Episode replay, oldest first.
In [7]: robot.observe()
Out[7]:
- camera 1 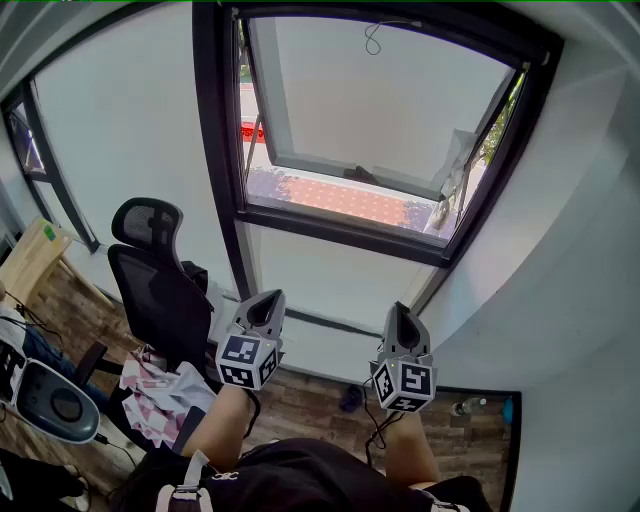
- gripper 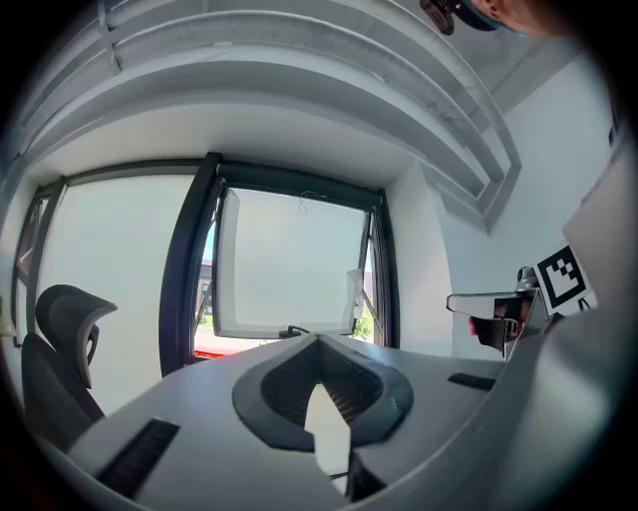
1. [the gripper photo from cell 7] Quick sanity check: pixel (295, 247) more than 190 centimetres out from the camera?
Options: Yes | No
No
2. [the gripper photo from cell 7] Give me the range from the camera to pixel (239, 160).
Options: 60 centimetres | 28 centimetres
60 centimetres
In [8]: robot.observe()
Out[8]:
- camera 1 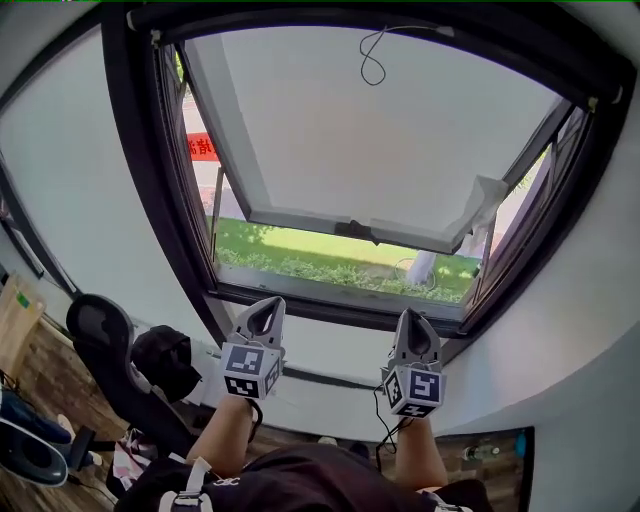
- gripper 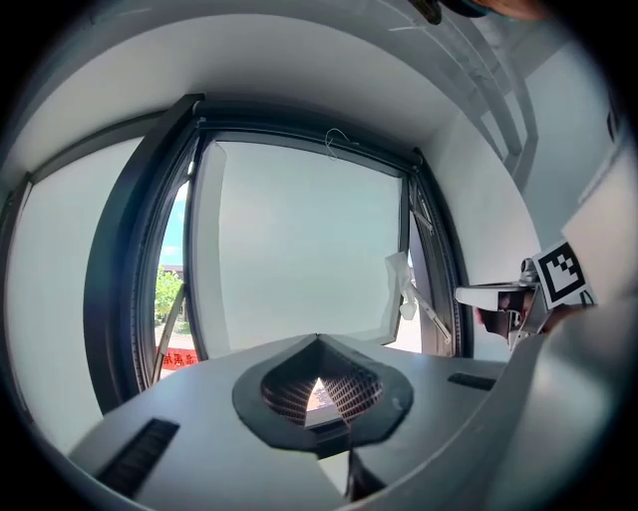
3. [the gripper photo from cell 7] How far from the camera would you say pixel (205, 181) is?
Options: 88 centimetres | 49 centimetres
49 centimetres
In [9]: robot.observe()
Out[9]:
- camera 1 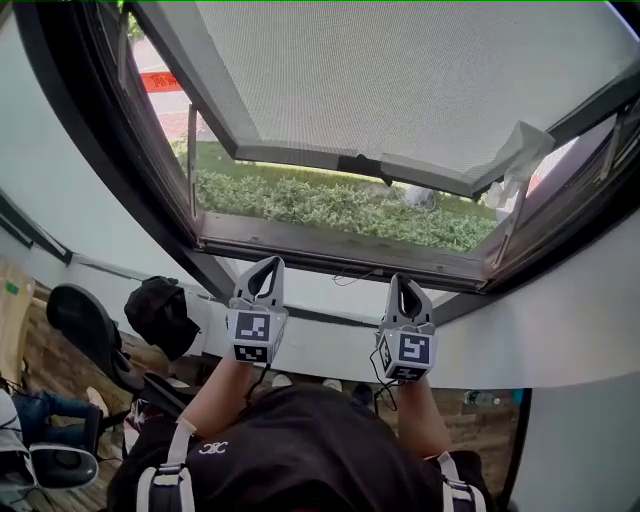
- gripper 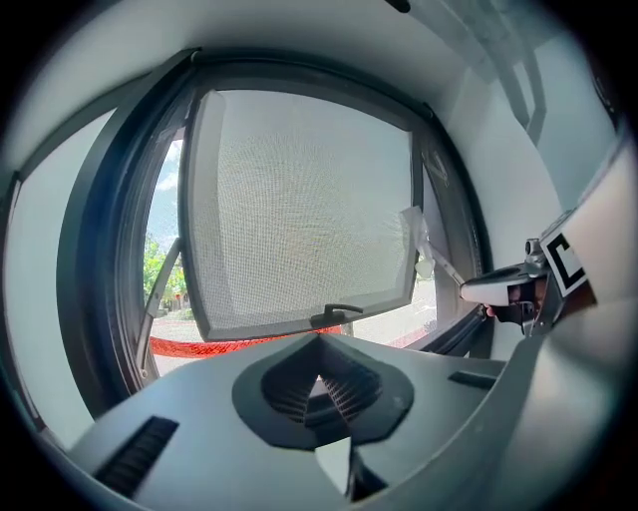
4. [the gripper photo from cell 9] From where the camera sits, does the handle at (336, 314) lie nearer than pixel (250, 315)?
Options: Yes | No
No
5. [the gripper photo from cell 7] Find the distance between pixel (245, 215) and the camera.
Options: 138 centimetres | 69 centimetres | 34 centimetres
69 centimetres
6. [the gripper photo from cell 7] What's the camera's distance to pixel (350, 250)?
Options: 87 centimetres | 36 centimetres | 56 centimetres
87 centimetres
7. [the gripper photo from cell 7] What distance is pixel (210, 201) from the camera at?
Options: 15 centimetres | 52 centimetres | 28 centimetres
52 centimetres
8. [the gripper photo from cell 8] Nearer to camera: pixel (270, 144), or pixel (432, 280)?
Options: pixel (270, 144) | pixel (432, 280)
pixel (270, 144)
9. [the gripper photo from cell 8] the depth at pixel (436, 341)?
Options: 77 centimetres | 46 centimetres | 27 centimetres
46 centimetres
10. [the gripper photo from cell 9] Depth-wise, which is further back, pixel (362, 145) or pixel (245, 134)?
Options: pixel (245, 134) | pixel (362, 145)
pixel (362, 145)
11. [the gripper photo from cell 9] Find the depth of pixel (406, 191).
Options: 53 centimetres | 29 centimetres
53 centimetres
